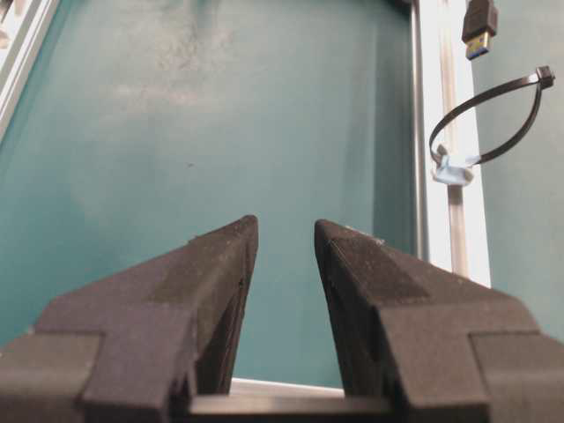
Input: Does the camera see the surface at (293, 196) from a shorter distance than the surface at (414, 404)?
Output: no
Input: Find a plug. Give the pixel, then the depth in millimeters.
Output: (478, 21), 259 mm
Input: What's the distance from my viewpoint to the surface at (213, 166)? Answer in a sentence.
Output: From where the picture was taken, the surface at (213, 166) is about 327 mm away.
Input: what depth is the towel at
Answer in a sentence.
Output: I can't spot any towel.
